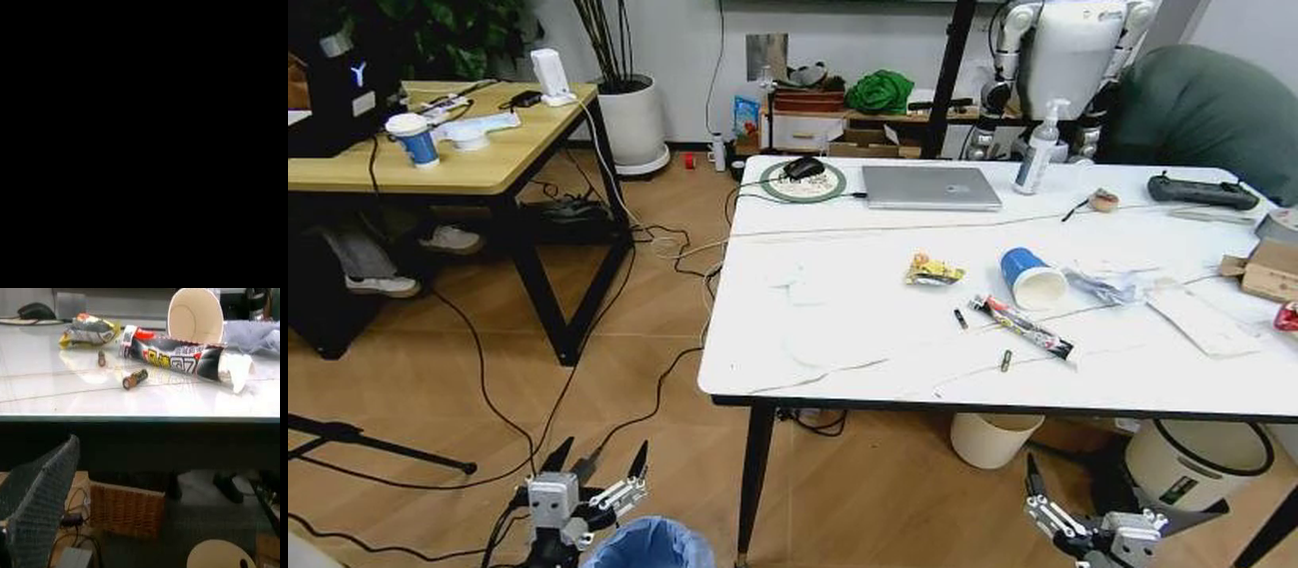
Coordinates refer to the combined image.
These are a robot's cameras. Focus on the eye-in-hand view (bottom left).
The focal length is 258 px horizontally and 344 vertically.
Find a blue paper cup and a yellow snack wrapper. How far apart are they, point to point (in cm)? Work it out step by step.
Blue paper cup: pixel (195, 316), depth ≈ 41.5 cm
Yellow snack wrapper: pixel (91, 331), depth ≈ 43.6 cm
Gap in the image plane ≈ 17.3 cm
Depth gap = 43.6 - 41.5 = 2.1 cm
Total distance = √(gap in the image plane² + depth gap²) = √(17.3² + 2.1²) = 17.4 cm
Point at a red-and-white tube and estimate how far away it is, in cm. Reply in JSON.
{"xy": [176, 355], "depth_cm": 33.7}
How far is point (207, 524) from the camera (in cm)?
122.2
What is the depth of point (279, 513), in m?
1.424
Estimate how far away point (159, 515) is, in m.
1.092
